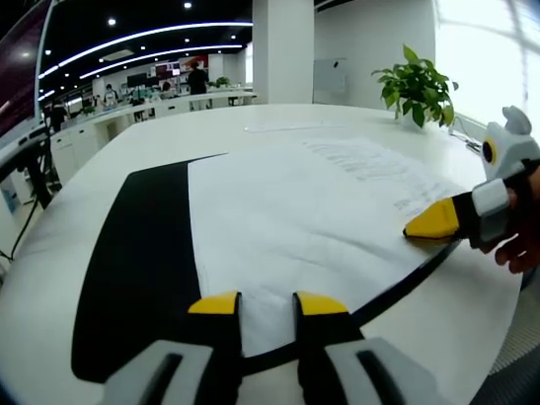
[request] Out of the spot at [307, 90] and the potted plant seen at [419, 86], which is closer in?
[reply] potted plant seen at [419, 86]
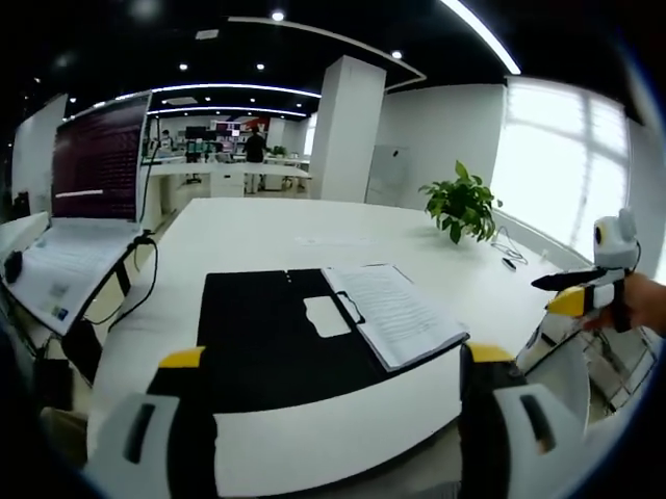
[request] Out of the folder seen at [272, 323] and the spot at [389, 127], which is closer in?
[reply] folder seen at [272, 323]
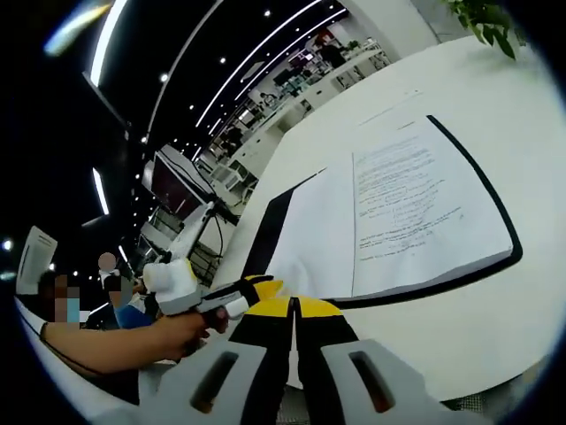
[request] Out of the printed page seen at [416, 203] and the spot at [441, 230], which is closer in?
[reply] spot at [441, 230]
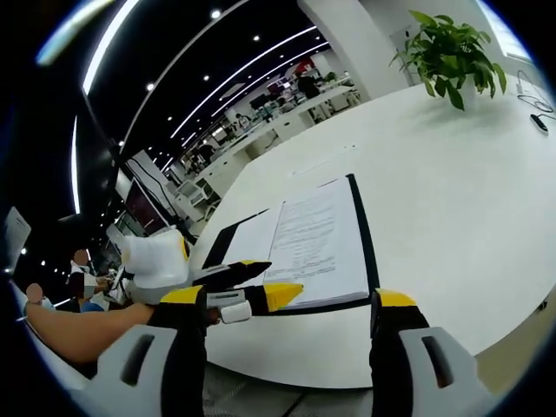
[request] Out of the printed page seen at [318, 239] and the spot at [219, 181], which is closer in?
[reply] printed page seen at [318, 239]
